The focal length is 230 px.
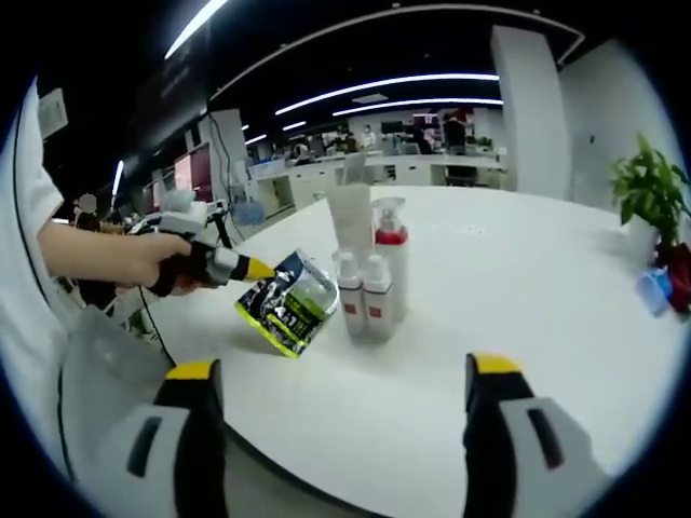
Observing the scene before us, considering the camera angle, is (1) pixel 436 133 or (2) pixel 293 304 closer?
(2) pixel 293 304

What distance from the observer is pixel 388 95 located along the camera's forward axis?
4.441 meters

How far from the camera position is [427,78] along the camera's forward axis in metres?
3.138

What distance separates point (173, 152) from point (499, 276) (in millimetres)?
5914

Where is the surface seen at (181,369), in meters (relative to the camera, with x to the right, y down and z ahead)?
(-0.074, 0.051, 0.074)

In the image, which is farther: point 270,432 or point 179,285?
point 179,285

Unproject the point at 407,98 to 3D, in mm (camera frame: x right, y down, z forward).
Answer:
(1562, -3891, 4375)

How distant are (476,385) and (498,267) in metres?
0.387

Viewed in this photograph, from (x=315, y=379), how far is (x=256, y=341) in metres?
0.122

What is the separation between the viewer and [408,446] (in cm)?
14.8

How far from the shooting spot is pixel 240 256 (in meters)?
0.283

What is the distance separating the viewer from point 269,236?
2.374 ft

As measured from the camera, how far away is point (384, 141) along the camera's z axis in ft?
15.098

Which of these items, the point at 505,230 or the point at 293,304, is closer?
the point at 293,304

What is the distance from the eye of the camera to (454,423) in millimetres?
156

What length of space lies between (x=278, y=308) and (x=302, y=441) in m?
0.181

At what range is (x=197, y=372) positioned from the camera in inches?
2.98

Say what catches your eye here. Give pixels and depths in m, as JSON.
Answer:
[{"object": "green-and-dark face-mask packet", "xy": [285, 305], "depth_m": 0.306}]
